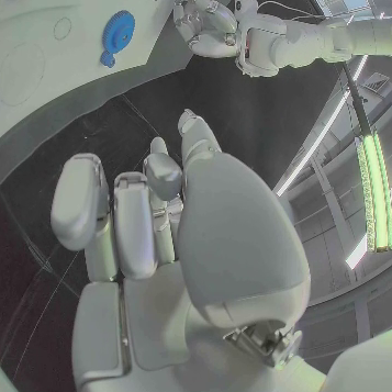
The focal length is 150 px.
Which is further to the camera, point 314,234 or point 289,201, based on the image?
point 289,201

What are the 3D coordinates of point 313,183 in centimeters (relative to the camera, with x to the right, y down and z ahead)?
(199.5, -11.7, 204.8)

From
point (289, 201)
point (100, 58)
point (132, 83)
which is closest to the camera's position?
point (100, 58)

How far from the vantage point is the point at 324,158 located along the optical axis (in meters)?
2.080

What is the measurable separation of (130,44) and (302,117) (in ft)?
3.746

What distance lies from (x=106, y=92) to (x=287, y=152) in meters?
1.172

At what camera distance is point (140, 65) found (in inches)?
12.08

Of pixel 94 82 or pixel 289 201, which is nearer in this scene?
pixel 94 82

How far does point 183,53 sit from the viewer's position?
49.1cm

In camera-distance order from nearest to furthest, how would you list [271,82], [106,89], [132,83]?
[106,89], [132,83], [271,82]

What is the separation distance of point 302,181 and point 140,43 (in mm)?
2874

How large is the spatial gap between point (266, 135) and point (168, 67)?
2.412 ft

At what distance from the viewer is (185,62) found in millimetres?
622

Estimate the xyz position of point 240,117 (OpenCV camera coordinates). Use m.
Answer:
(0.283, -0.391, 0.842)

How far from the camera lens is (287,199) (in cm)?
246.9

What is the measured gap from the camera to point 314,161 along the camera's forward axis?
6.462 ft

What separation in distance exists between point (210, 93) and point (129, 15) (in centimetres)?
69.4

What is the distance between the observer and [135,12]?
156mm

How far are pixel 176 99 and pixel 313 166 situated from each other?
94.82 inches

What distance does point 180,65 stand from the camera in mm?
587

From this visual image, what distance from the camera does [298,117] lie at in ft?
2.799

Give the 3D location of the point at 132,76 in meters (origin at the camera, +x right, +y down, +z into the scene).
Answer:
(-0.170, -0.245, 0.313)

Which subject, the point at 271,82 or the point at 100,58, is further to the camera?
the point at 271,82
